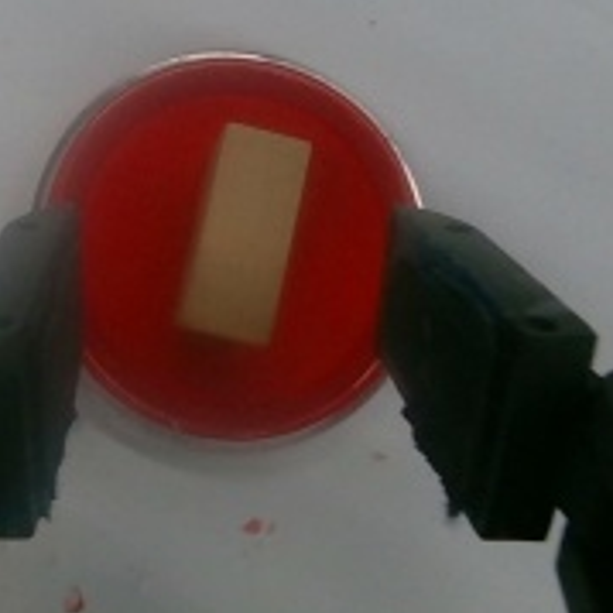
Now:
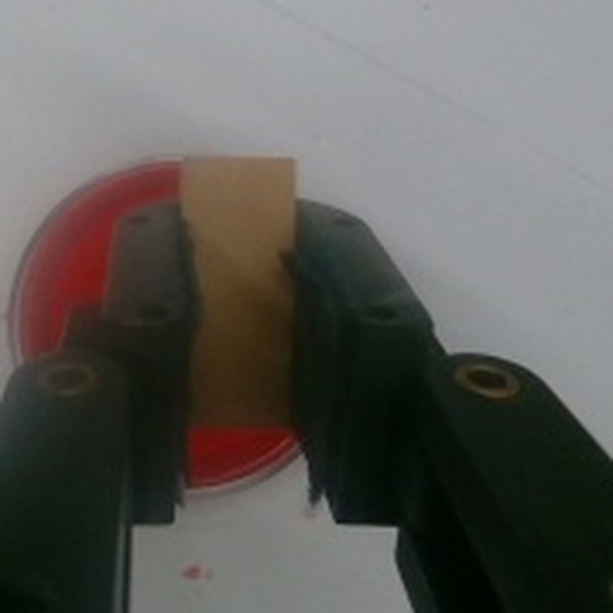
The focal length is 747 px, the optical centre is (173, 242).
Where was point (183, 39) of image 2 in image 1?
out of view
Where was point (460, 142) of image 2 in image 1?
[538, 23]
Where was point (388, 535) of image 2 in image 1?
hidden
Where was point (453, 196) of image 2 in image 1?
[531, 88]
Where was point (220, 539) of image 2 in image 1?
[281, 488]
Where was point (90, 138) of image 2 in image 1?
[108, 34]
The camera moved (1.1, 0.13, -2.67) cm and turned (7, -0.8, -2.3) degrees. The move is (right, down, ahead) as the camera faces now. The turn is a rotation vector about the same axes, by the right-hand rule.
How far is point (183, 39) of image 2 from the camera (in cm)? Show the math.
Match in image 1: out of view, so can't triangulate
Depth by eye ≈ 20.5 cm
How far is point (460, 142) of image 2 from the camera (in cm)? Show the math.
Match in image 1: (538, 23)
Lens distortion: small
Corrected for the turn = (538, 23) rotated by (-7, 0.8, 2.3) degrees = (548, 133)
Shift in x = 548 - 460 = 88 px
Pixels from centre = 548 - 173 = 375 px
Depth = (focal length · move right - pixels from centre · move ahead) / shift = (747 · 1.1 - 375 · (-2.67)) / 88 = (821.7 - (-1001.25)) / 88 = 1822.95 / 88 = 20.7 cm
